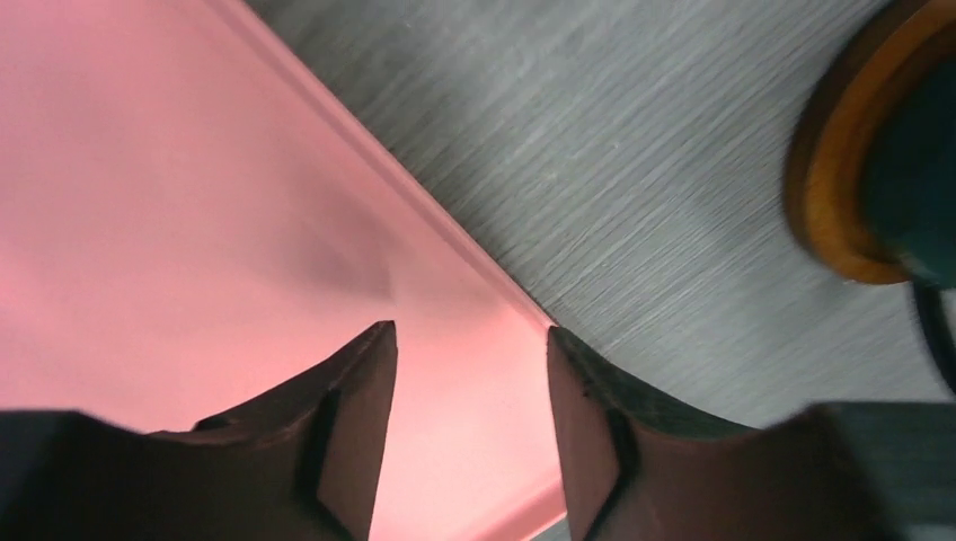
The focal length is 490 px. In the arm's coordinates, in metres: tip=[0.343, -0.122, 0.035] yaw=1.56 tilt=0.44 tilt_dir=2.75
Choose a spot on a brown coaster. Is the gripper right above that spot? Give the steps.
Brown coaster: pixel (904, 42)
Going straight down, the gripper lands at: (460, 297)
Error right in the image ≈ 0.131 m
Error up in the image ≈ 0.079 m
Image right, in the arm's axes = (cos(yaw), sin(yaw)) = (cos(1.56), sin(1.56)) = (0.011, 1.000)
Image up, in the arm's axes = (-sin(yaw), cos(yaw)) = (-1.000, 0.011)
Move = error right × image right + error up × image up = 0.131 × (0.011, 1.000) + 0.079 × (-1.000, 0.011) = (-0.078, 0.132) m
Target = tip + move = (0.343, -0.122) + (-0.078, 0.132) = (0.265, 0.010) m
Length of the move = √((-0.078)² + 0.132²) = 0.153 m
Lined up (within 0.02 m)? 0.153 ≥ 0.02, so no
